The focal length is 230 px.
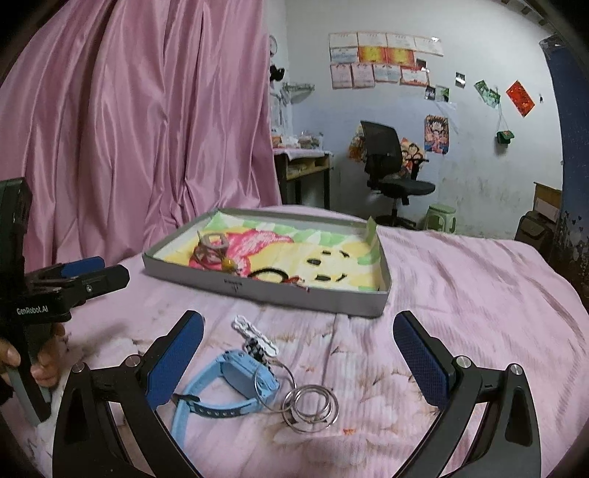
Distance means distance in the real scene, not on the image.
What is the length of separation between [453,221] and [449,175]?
0.451 meters

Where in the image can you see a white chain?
[254, 333]

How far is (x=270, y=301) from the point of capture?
262mm

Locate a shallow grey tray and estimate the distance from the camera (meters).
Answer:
[265,291], 0.255 meters

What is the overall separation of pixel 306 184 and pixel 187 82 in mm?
1598

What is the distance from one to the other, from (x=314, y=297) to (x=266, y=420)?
0.143 m

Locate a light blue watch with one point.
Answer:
(228, 382)

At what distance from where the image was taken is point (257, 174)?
1056mm

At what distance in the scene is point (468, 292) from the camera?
0.866 feet

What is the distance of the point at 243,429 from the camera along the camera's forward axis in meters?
0.124

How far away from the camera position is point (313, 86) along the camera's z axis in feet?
5.898

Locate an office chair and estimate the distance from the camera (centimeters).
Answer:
(390, 166), 161.3 centimeters

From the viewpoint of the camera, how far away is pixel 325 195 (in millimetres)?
2130

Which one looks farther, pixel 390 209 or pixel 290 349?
pixel 390 209

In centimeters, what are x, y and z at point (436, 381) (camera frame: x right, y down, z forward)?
(4.9, 4.7, 5.8)

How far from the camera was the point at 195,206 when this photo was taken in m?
0.834

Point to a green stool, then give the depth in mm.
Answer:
(442,219), 1630 mm

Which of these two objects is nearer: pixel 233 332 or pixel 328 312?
pixel 233 332

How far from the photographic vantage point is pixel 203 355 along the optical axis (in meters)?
0.179

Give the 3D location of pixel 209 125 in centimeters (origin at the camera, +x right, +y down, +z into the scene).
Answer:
(-41.4, -58.6, 90.9)

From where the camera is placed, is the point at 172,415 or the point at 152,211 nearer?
the point at 172,415

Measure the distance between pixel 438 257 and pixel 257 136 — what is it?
0.987 metres
